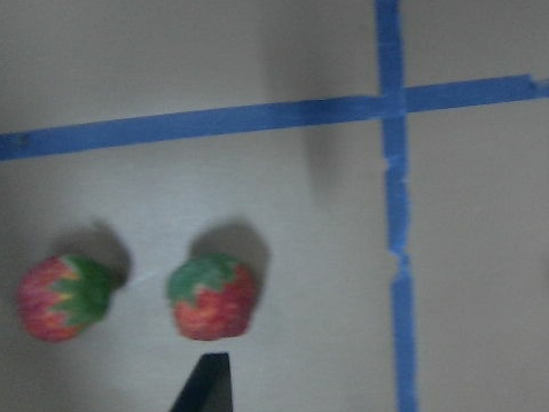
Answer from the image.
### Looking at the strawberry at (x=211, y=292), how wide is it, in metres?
0.031 metres.

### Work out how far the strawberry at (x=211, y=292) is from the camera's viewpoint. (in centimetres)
19.0 centimetres.

